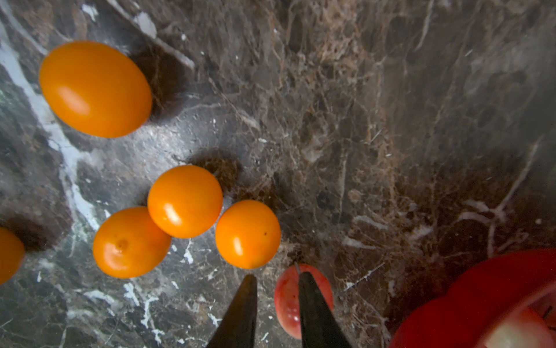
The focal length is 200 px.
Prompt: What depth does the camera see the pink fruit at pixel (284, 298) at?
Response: 107 mm

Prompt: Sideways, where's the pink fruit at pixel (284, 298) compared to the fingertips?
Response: 4 mm to the right

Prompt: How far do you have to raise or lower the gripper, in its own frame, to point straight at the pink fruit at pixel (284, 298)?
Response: 18 mm down

